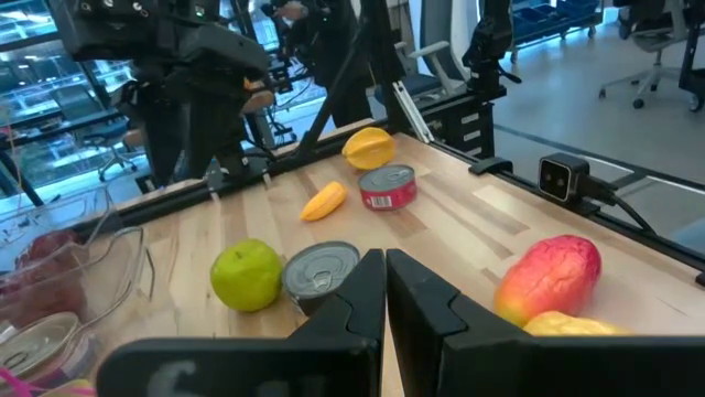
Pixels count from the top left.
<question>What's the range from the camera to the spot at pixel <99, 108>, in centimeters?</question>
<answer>372</answer>
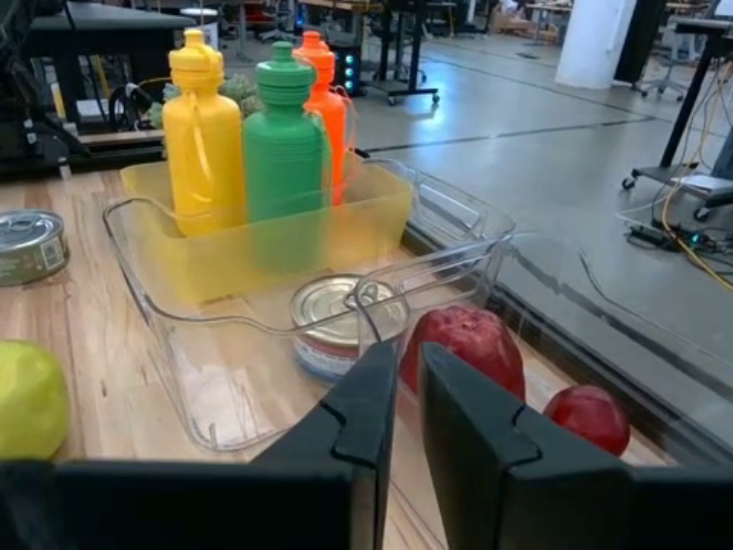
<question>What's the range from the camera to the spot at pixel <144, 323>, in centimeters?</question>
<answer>40</answer>
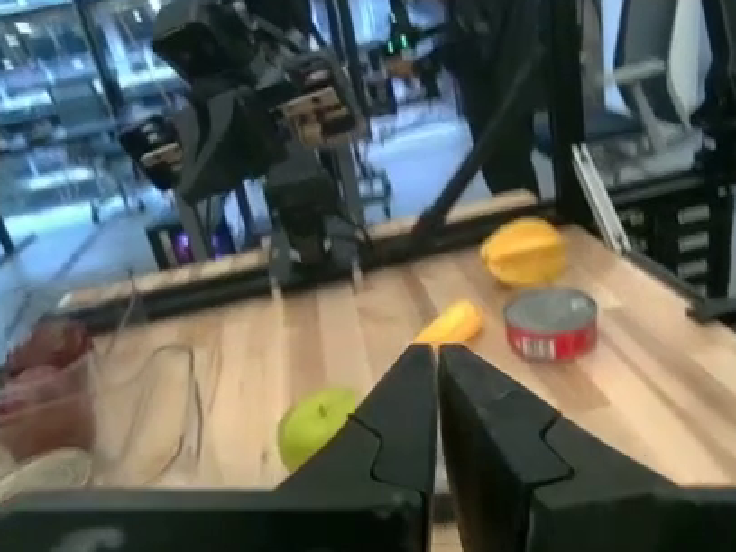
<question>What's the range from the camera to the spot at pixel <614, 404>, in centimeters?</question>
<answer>45</answer>
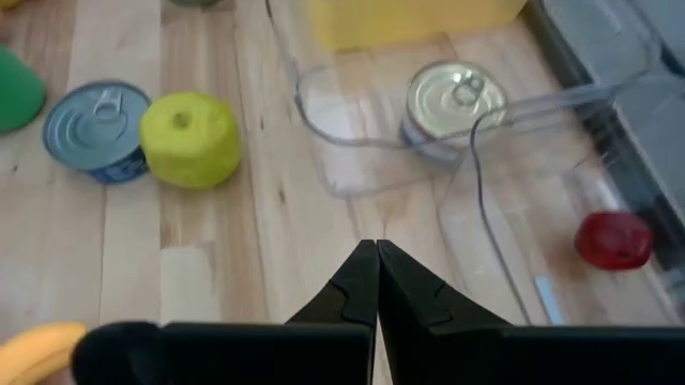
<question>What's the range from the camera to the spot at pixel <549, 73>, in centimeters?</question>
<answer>36</answer>
